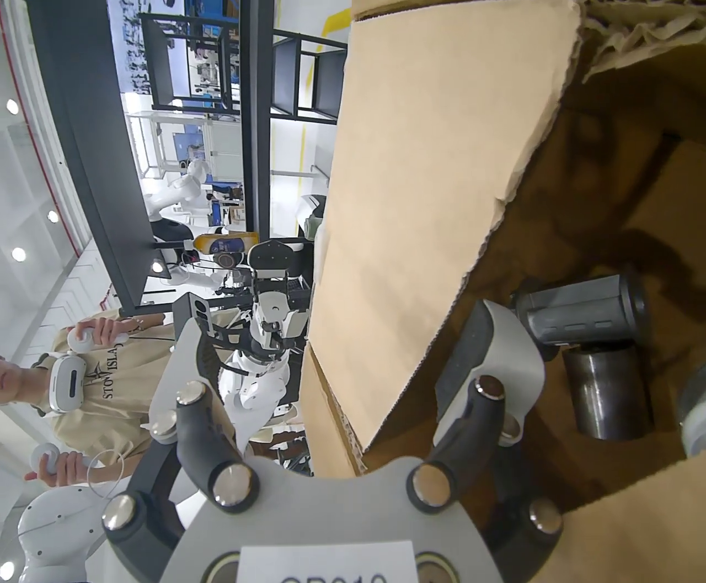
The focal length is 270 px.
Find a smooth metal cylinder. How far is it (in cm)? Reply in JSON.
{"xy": [609, 395], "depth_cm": 14.0}
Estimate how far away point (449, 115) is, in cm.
8.8
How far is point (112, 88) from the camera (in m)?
0.567
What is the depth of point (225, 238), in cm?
73.4
